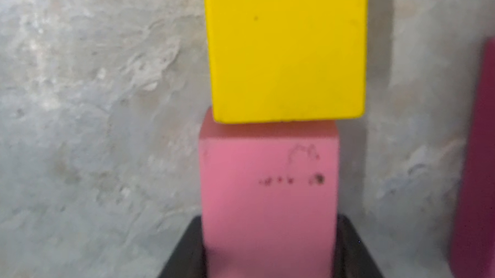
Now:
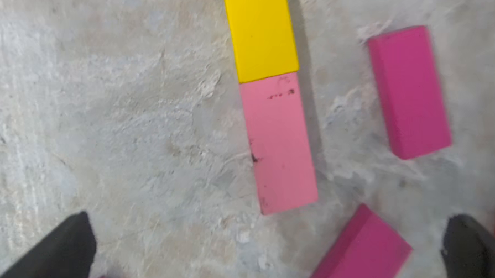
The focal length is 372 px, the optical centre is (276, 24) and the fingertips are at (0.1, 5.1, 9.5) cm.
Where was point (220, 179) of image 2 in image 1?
[154, 239]
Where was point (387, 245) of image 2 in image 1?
out of view
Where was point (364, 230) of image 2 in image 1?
out of view
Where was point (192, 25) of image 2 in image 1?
out of view
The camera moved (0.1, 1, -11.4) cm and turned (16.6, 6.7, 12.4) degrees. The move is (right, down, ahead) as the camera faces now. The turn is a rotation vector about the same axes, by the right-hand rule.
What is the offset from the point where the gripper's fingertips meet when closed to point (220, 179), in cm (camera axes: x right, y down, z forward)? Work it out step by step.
In image 1: (154, 239)
Lens distortion: small
Corrected for the turn = (154, 239) rotated by (-16.6, -6.7, -12.4) degrees = (142, 471)
Parallax in y = 471 - 179 = 292 px
Pixels from centre = 471 - 24 = 447 px
Depth = (focal length * move down - pixels from centre * move ahead) / parallax = (372 * 1 - 447 * (-11.4)) / 292 = (372 - (-5095.8)) / 292 = 5467.8 / 292 = 18.7 cm
Right of the camera ~ -2.8 cm
Down from the camera ~ 7.3 cm
From the fingertips = (right, down, depth) - fingertips = (-2.8, 7.3, 18.7) - (0.1, 5.1, 9.5) = (-2.9, 2.2, 9.2) cm
Between the fingers? no
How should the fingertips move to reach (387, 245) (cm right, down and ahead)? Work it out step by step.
In image 1: out of view, so can't triangulate
Depth ~ 18.1 cm
Right of the camera ~ 5.5 cm
Down from the camera ~ 10.0 cm
From the fingertips = (right, down, depth) - fingertips = (5.5, 10.0, 18.1) - (0.1, 5.1, 9.5) = (5.4, 4.9, 8.6) cm
Between the fingers? no
